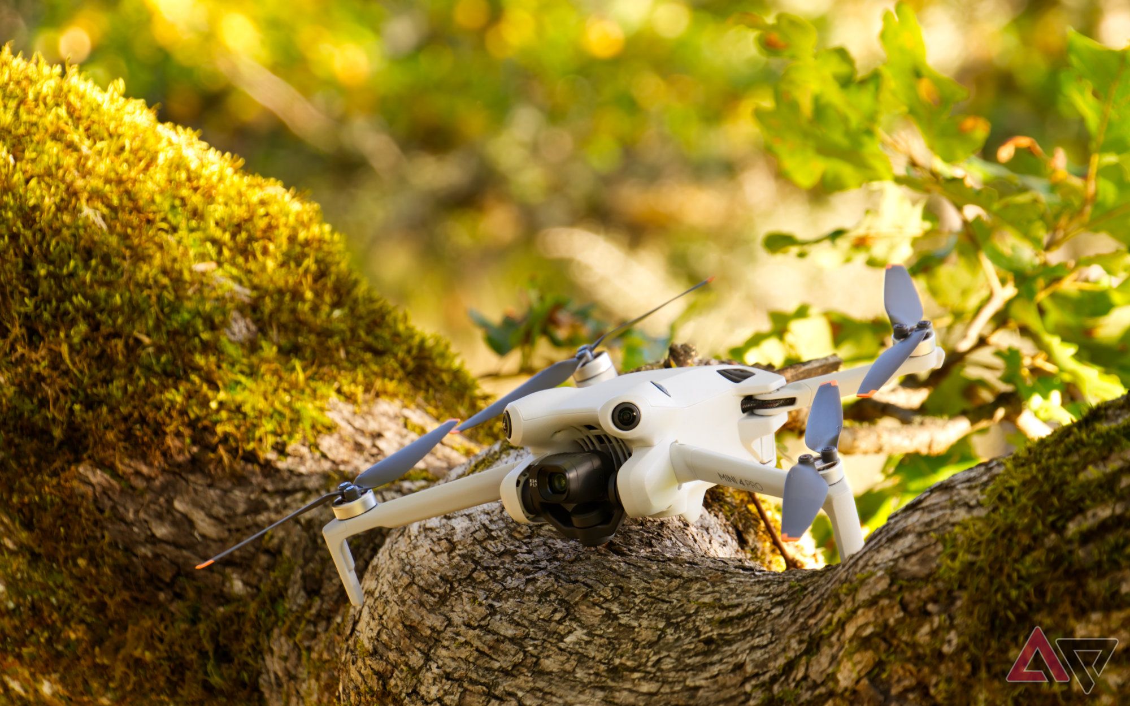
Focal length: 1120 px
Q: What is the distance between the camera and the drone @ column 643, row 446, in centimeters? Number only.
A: 45.3
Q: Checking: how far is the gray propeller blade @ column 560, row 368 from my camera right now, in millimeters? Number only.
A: 529
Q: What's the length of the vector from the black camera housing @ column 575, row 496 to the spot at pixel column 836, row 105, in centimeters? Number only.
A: 39.4
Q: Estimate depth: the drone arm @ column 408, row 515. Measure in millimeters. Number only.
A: 492
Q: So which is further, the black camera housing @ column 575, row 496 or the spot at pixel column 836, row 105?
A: spot at pixel column 836, row 105
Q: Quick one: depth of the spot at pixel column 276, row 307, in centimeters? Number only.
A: 63.5
